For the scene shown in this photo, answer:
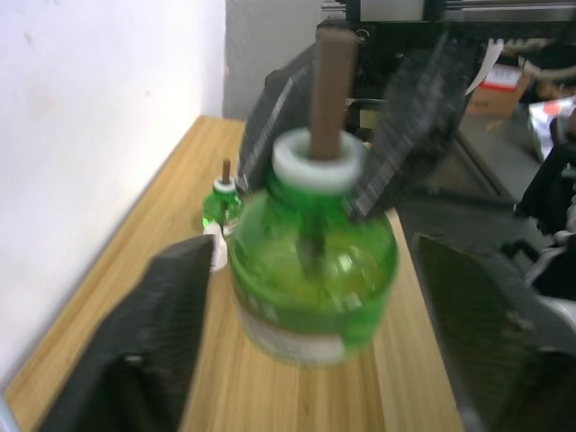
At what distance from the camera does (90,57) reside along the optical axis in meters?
0.266

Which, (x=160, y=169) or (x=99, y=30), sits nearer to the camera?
(x=99, y=30)

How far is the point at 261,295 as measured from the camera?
0.301ft

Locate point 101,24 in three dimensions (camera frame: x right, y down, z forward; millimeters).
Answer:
(-146, -151, 273)

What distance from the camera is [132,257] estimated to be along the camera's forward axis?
0.319 m

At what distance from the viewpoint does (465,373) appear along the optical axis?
0.075 m

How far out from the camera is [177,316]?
0.220 ft

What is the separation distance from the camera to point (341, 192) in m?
0.082

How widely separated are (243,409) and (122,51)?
0.308 metres

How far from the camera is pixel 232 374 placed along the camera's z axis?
25.6 centimetres

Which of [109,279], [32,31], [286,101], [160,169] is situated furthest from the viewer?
[160,169]

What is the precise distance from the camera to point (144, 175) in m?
0.395

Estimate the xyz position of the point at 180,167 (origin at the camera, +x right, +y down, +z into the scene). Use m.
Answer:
(-0.137, -0.064, 0.449)

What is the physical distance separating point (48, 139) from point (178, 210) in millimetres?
159

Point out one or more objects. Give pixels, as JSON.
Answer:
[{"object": "green liquid bottle", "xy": [310, 271]}]

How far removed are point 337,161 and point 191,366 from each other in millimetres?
56

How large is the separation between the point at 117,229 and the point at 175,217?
0.185 ft

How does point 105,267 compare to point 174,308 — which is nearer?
point 174,308
